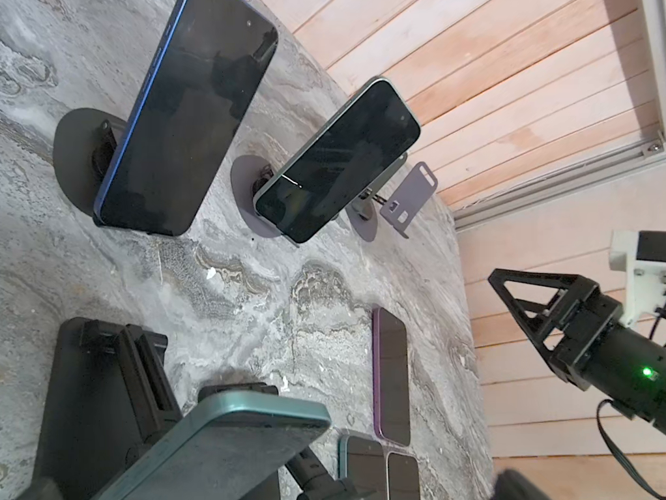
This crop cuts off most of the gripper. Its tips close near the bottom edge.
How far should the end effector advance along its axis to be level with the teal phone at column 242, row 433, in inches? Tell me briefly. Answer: 2.2 inches more.
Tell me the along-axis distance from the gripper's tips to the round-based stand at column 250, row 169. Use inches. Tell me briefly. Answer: Approximately 13.9 inches.
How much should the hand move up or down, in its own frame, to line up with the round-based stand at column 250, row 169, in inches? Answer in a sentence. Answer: Move the gripper 1.8 inches down.
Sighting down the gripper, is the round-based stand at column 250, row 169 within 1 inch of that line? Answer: No
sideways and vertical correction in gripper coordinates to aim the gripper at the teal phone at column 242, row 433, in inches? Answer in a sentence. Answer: Move the gripper 0.5 inches left and 1.8 inches down.
